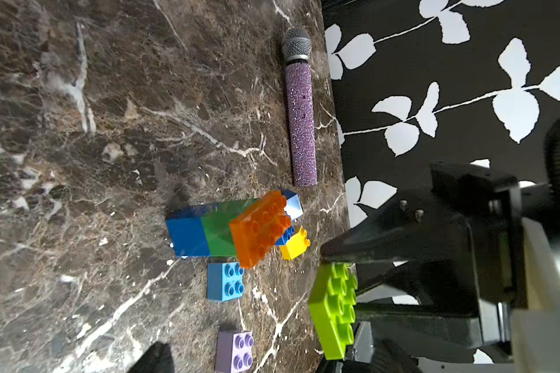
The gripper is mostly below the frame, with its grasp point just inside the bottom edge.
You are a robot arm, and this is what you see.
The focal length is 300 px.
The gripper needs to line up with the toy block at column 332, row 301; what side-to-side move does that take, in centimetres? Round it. For the toy block at column 332, row 301: 3 centimetres right.
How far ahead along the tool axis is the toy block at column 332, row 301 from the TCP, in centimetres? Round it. Estimated 5 centimetres.
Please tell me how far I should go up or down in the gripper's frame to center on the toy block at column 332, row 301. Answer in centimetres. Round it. Move the gripper 3 centimetres down.
